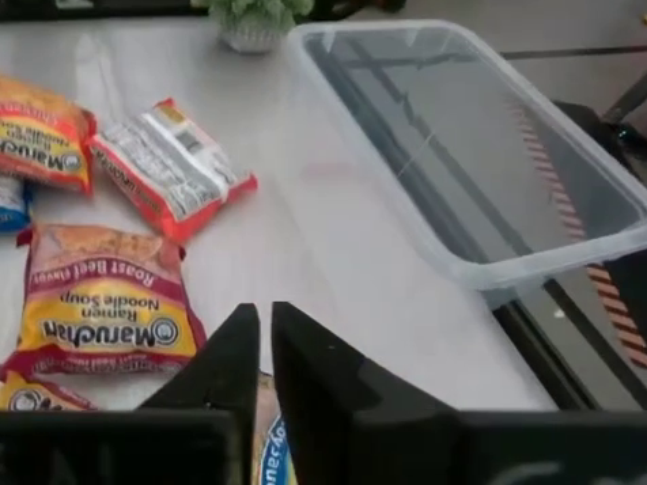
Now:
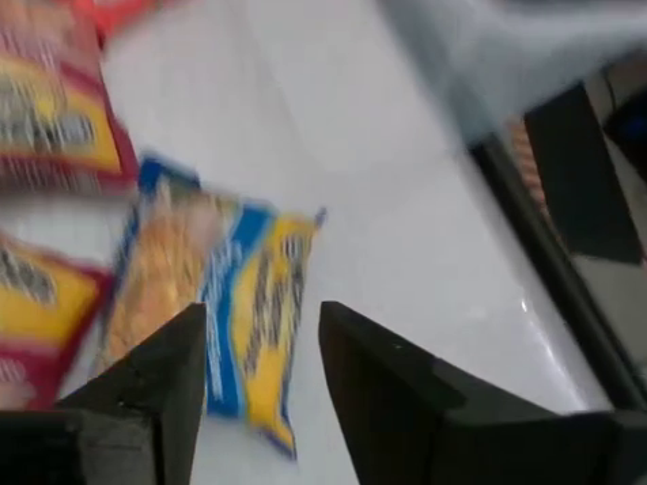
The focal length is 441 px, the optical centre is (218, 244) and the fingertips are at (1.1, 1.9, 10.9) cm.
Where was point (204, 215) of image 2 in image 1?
[263, 393]
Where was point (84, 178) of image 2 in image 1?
[171, 365]
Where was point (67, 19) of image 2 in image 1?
[158, 246]
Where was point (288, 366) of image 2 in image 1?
out of view
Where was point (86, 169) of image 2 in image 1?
[173, 358]
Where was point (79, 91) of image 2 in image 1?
[167, 301]
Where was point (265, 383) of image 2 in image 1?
out of view
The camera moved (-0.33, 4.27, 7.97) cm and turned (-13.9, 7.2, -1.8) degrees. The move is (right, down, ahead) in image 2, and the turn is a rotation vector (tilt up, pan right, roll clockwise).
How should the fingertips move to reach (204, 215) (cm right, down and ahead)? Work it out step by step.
Same point in image 1: (263, 393)
Lens distortion: small
With the camera's turn undone = (263, 393) rotated by (13.9, -7.2, 1.8) degrees = (204, 281)
Parallax in y = 281 - 215 = 66 px
Pixels from centre = 281 - 244 = 37 px
Depth = (focal length × move down - pixels from centre × move ahead) / parallax = (441 × 4.27 - 37 × 7.97) / 66 = (1883.07 - 294.89) / 66 = 1588.18 / 66 = 24.1 cm
Right of the camera = (x - centre x) × depth / focal length = (204 - 218) × 24.1 / 441 = -0.8 cm
Down from the camera = (y - centre y) × depth / focal length = (215 - 244) × 24.1 / 441 = -1.6 cm
From the fingertips = (right, down, depth) - fingertips = (-0.8, -1.6, 24.1) - (1.1, 1.9, 10.9) = (-1.9, -3.5, 13.2) cm
Between the fingers? no
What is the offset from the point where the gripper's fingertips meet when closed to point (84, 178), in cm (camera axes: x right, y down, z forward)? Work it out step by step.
Same point in image 1: (171, 365)
Lens distortion: small
With the camera's turn undone = (171, 365) rotated by (13.9, -7.2, 1.8) degrees = (114, 254)
Parallax in y = 254 - 178 = 76 px
Pixels from centre = 254 - 244 = 10 px
Depth = (focal length × move down - pixels from centre × move ahead) / parallax = (441 × 4.27 - 10 × 7.97) / 76 = (1883.07 - 79.7) / 76 = 1803.37 / 76 = 23.7 cm
Right of the camera = (x - centre x) × depth / focal length = (84 - 218) × 23.7 / 441 = -7.2 cm
Down from the camera = (y - centre y) × depth / focal length = (178 - 244) × 23.7 / 441 = -3.5 cm
From the fingertips = (right, down, depth) - fingertips = (-7.2, -3.5, 23.7) - (1.1, 1.9, 10.9) = (-8.3, -5.4, 12.8) cm
Between the fingers? no
